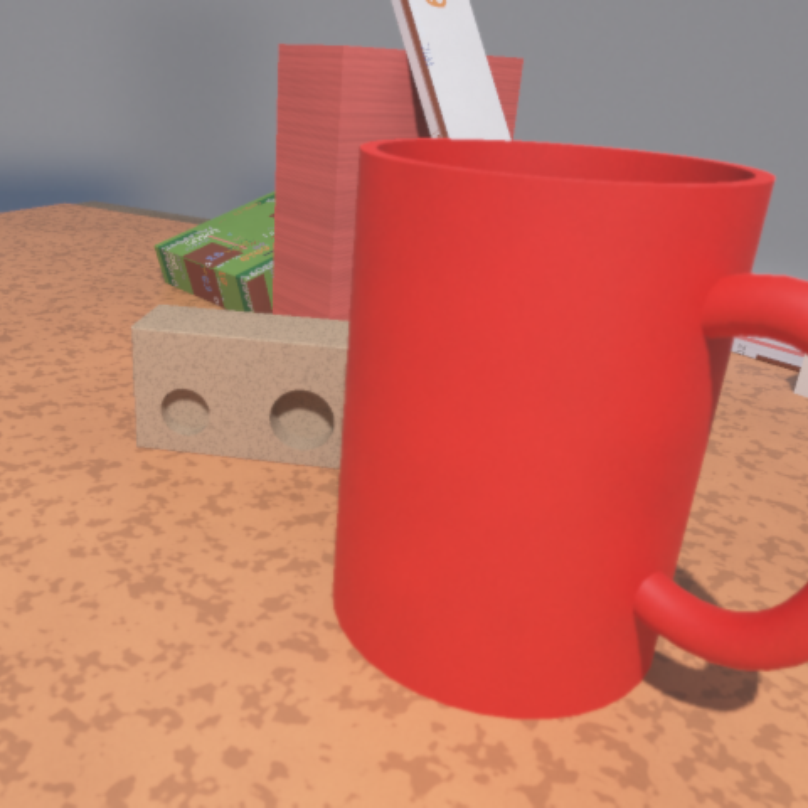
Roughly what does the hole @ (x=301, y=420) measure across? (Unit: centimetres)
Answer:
~2.0 cm
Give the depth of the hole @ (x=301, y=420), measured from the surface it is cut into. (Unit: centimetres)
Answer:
~0.9 cm
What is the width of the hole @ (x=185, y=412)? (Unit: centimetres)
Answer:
~1.6 cm
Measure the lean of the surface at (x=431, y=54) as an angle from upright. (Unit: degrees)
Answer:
~32 degrees
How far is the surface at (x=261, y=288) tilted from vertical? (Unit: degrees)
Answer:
~0 degrees
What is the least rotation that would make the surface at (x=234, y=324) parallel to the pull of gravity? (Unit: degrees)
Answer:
~90 degrees
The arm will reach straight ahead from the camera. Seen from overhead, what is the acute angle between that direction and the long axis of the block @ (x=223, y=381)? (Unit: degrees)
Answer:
~89 degrees
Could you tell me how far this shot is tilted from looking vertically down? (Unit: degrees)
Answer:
~68 degrees
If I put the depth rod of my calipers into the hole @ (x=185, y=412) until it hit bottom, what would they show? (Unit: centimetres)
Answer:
~0.5 cm
